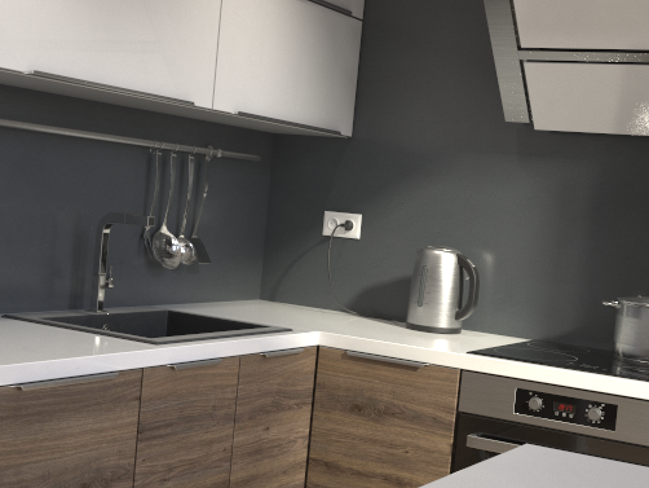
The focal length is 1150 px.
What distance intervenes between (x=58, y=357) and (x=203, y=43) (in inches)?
44.3

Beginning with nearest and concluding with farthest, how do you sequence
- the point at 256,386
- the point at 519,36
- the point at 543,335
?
the point at 256,386
the point at 519,36
the point at 543,335

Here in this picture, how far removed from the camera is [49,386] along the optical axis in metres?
2.35

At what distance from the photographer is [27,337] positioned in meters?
2.67

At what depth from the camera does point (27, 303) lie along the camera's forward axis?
313 centimetres

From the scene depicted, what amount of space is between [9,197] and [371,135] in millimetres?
1353

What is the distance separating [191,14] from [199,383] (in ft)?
3.30

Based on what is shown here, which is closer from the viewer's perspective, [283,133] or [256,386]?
[256,386]

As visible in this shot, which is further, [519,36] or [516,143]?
[516,143]

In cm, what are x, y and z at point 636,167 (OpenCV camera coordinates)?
(95, -23, 347)

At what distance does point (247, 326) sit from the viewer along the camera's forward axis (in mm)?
3306

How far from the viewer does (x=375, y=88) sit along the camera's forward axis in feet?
12.9

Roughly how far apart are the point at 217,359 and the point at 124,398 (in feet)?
1.17

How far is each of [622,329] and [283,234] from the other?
1.35m

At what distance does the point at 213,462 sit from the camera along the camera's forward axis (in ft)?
9.58

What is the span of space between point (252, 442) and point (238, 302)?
3.18 ft

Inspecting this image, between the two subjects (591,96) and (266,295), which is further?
(266,295)

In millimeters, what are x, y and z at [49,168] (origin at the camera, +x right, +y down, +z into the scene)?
(-754, -205, 3159)

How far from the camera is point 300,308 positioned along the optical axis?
3950 millimetres

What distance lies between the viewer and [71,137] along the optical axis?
3.22 m

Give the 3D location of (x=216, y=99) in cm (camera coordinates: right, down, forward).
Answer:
(-30, -41, 326)

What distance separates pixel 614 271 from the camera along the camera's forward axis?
3.50 m

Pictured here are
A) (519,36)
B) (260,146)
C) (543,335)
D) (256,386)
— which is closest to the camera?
(256,386)
